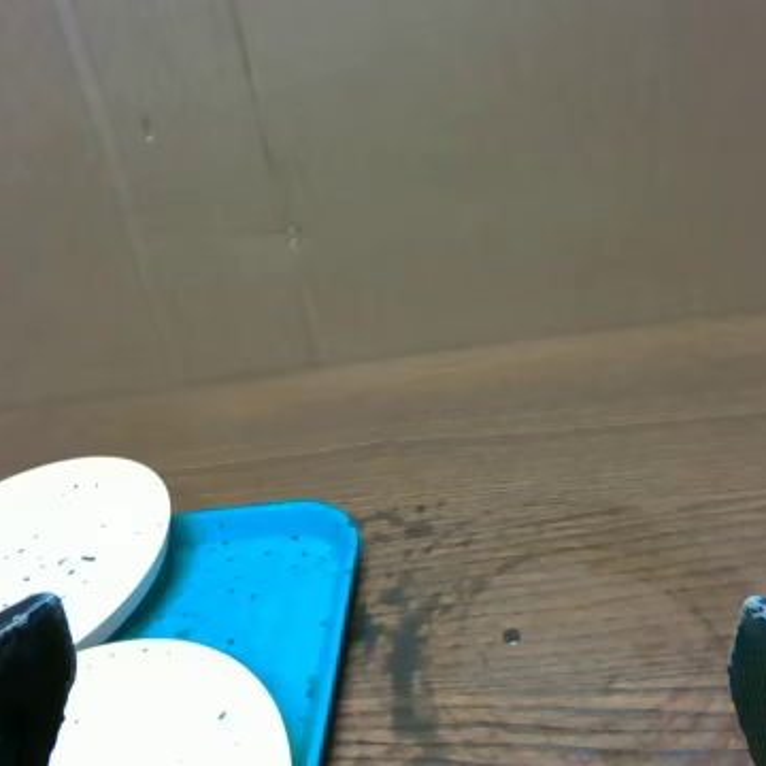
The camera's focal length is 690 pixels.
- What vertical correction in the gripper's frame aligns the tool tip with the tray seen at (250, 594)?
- 7.5 inches down
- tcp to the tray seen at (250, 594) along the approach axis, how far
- ~8.7 inches
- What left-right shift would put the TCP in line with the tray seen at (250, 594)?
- 3.2 inches left
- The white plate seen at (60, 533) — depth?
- ~17.2 inches
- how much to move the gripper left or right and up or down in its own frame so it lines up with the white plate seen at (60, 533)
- 8.5 inches left; 7.8 inches down
